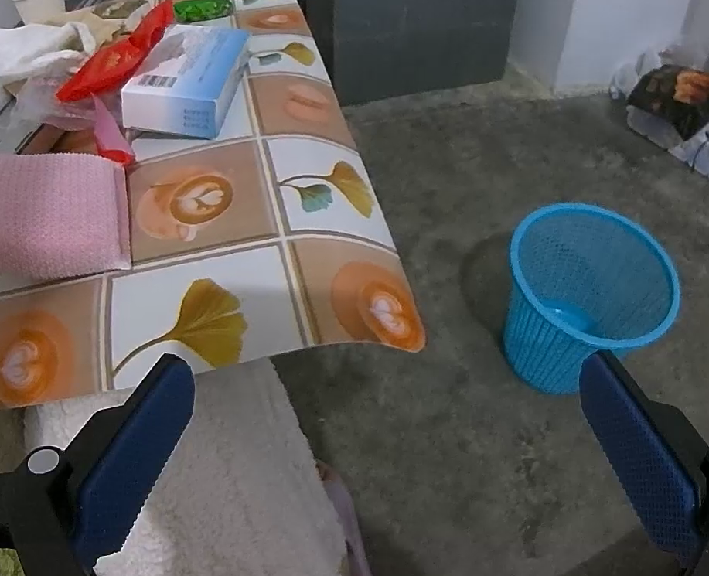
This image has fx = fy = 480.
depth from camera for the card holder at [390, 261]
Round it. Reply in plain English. I don't see any card holder in this image.
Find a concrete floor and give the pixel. [455, 495]
